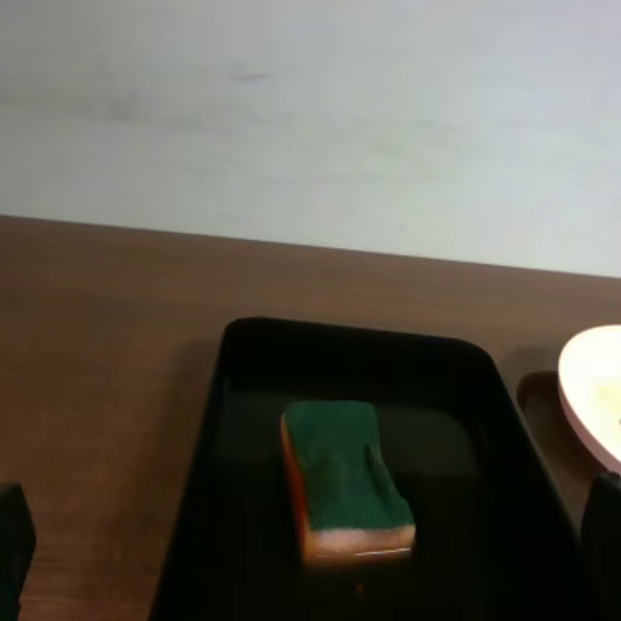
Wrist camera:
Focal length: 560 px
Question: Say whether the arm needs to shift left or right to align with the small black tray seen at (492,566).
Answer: Right, I think.

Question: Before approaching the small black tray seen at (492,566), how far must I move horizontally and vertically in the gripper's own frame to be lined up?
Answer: Move the gripper 0.094 metres right and 0.176 metres down.

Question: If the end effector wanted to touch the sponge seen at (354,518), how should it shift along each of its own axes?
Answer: In the gripper frame, the offset from the fingertips to the sponge seen at (354,518) is 0.022 metres right, 0.149 metres down and 0.140 metres forward.

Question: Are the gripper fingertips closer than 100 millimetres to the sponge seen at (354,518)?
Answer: no

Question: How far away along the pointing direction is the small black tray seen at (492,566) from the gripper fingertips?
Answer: Something like 0.133 metres.

